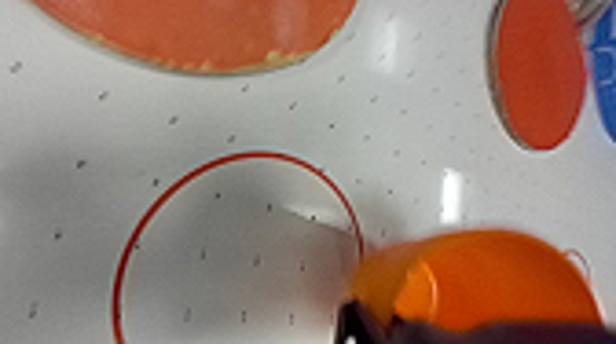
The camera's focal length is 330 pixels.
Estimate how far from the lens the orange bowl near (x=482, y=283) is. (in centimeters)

About 18.1 centimeters.

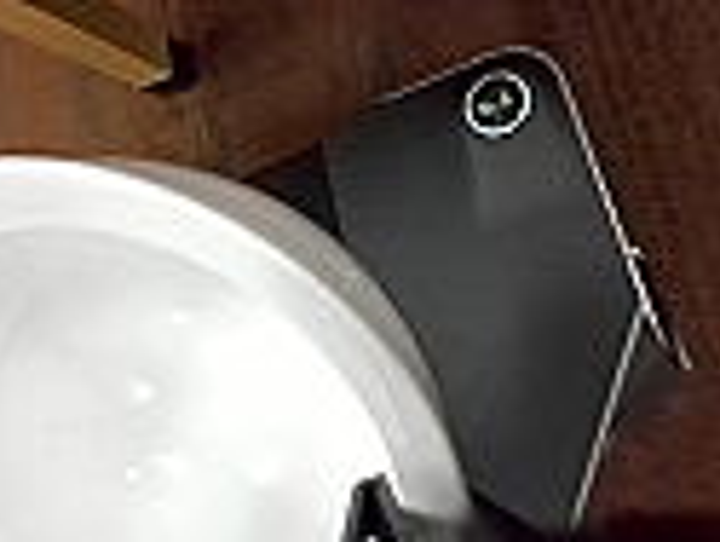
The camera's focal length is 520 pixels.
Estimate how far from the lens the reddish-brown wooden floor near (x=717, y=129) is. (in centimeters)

About 62.4 centimeters.

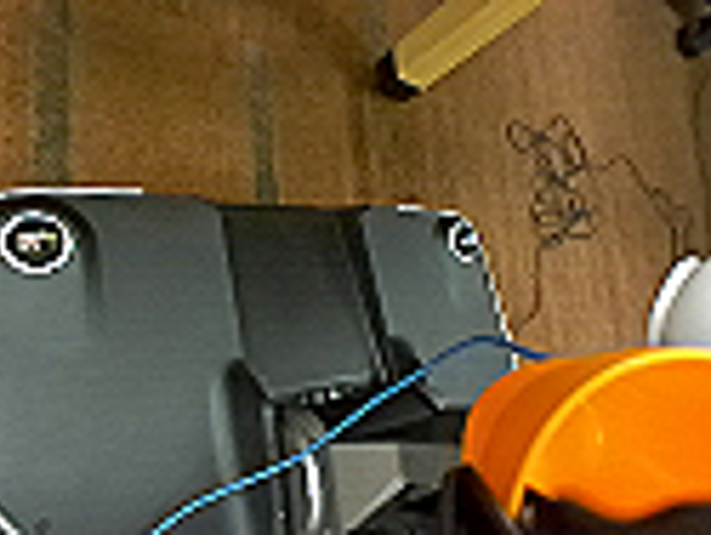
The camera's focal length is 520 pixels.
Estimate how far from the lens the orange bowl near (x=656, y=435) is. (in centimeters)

About 17.4 centimeters.

